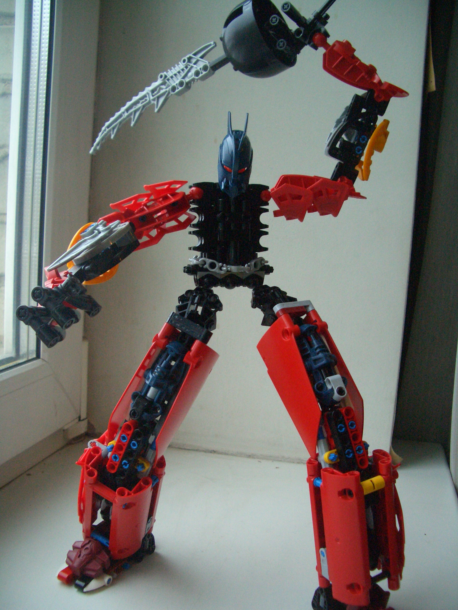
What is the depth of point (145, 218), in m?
0.425
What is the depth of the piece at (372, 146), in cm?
42.4
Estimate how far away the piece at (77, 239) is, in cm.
40.7
